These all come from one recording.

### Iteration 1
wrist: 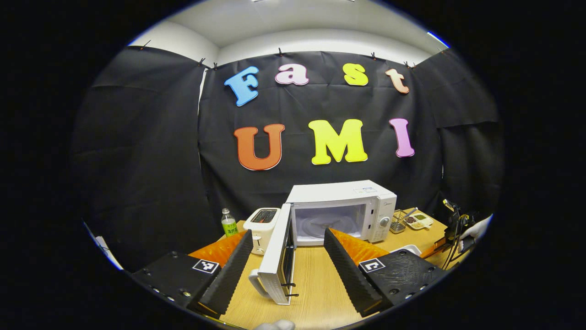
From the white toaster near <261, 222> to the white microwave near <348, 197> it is 13.0 inches.
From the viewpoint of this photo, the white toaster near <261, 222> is 19.8 inches away.
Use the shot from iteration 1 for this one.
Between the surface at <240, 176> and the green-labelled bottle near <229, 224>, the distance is 15.5 inches.

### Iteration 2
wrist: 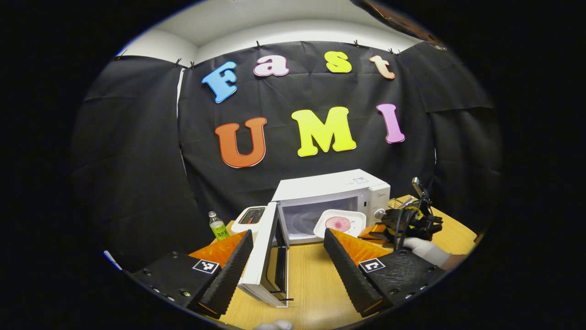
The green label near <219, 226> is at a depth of 18.7 inches.
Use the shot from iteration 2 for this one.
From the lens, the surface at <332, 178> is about 24.0 inches away.
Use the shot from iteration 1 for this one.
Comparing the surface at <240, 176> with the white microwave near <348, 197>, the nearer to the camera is the white microwave near <348, 197>.

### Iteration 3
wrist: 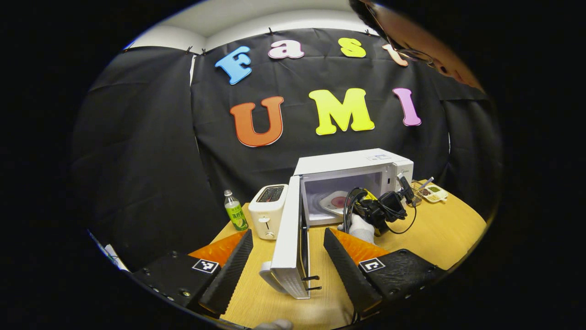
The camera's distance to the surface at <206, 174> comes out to 30.1 inches.
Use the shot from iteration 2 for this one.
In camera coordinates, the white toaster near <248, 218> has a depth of 20.0 inches.
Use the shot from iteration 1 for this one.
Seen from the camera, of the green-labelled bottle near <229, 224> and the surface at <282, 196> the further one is the surface at <282, 196>.

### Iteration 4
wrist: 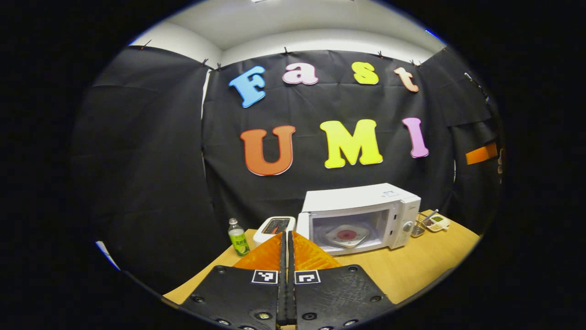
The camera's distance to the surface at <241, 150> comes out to 31.8 inches.
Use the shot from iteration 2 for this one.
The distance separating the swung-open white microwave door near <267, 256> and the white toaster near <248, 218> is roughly 12.3 inches.

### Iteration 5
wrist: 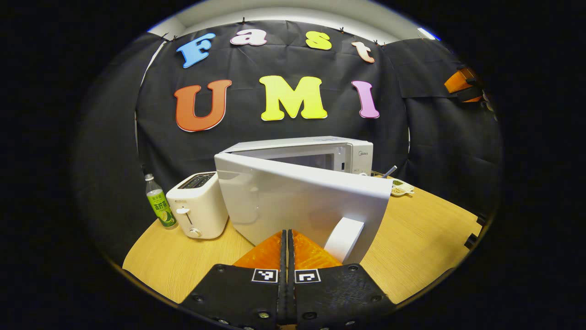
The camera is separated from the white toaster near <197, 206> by 11.1 inches.
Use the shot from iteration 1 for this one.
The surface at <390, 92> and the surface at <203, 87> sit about 55.2 inches from each other.
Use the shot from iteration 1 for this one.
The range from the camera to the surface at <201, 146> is 31.1 inches.
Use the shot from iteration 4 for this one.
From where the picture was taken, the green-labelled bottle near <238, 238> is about 17.5 inches away.
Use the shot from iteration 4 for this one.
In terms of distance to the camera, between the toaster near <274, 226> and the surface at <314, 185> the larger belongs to the surface at <314, 185>.
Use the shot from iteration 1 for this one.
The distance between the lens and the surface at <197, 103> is 29.3 inches.
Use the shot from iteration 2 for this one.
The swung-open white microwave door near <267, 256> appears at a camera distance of 8.7 inches.
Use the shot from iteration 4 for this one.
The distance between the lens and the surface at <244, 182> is 30.8 inches.
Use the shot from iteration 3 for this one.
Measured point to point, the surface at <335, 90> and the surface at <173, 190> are 43.0 inches apart.
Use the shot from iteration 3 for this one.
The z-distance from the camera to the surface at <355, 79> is 27.0 inches.
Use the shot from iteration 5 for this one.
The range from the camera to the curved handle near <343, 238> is 4.1 inches.
